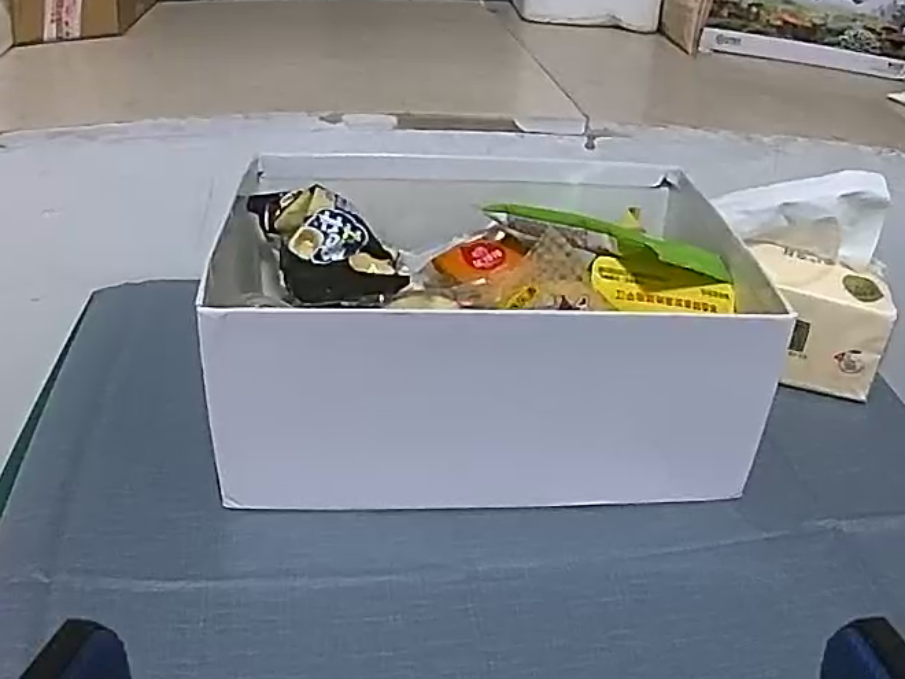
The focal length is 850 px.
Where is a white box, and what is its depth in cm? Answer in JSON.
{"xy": [325, 405], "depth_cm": 38.9}
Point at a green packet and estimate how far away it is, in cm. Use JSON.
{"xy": [630, 239], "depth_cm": 45.2}
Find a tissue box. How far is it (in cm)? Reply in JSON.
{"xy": [842, 313], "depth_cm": 51.4}
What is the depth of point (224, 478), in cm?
41.1
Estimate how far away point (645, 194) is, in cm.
56.1
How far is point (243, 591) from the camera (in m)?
0.38
